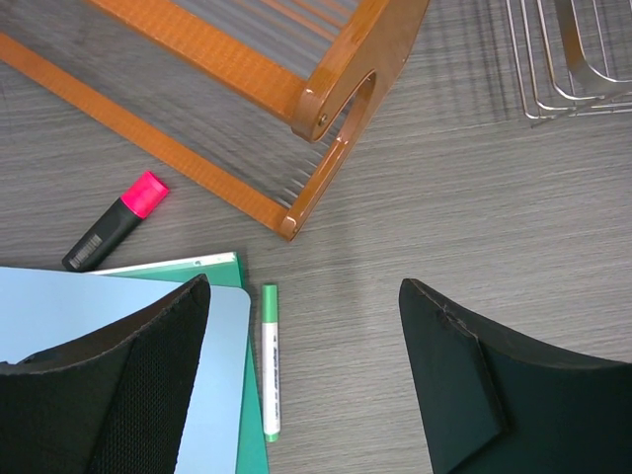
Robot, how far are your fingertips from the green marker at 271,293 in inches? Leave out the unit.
6.7
